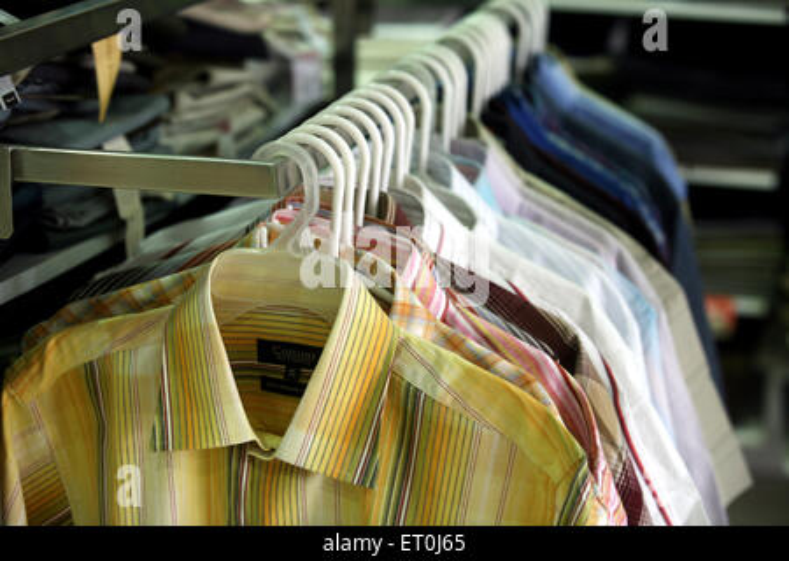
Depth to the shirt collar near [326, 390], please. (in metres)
Maybe 0.981 m.

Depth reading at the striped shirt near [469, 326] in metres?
The striped shirt near [469, 326] sits about 1.032 m away.

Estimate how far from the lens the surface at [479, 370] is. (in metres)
Approximately 0.970 m.

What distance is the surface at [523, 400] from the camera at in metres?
The surface at [523, 400] sits about 0.955 m away.

